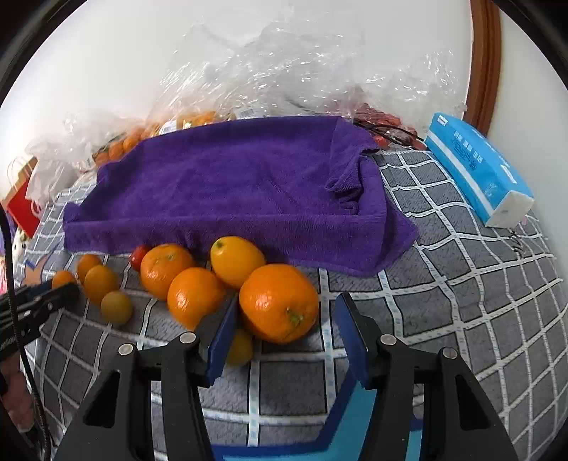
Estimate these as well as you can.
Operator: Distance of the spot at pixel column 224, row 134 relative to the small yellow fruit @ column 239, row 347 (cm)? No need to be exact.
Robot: approximately 28 cm
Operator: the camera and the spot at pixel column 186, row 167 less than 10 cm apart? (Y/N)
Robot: N
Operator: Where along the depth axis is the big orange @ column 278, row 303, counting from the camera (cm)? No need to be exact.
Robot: approximately 10 cm
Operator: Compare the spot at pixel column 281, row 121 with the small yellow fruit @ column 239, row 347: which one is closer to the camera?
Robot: the small yellow fruit @ column 239, row 347
